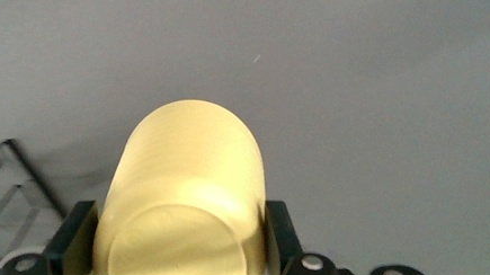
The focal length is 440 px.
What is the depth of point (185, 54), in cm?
50.1
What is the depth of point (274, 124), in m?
0.525
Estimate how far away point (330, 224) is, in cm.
56.7
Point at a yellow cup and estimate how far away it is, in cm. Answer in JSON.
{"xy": [178, 240], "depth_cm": 13.2}
